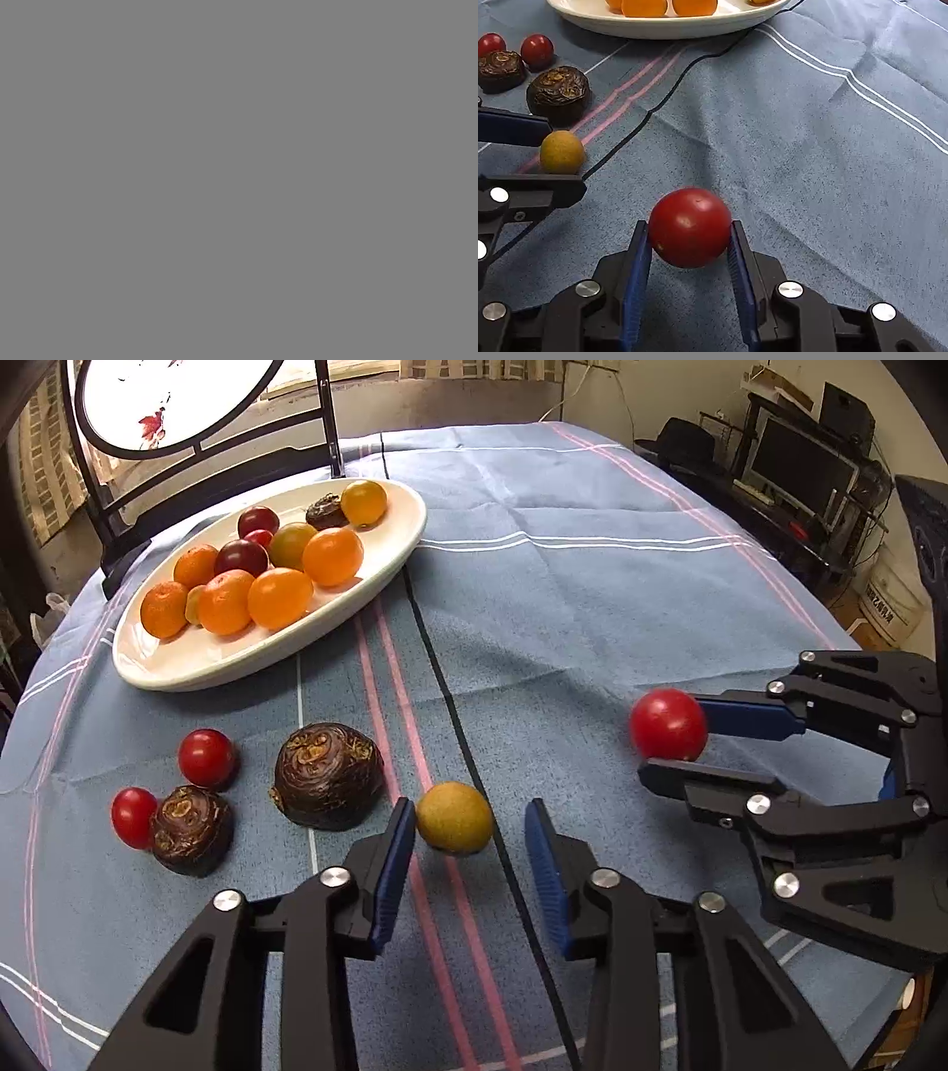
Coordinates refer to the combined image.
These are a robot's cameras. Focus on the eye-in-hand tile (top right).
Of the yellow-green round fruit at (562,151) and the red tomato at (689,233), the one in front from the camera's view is the red tomato.
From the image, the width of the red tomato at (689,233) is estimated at 3.0 cm.
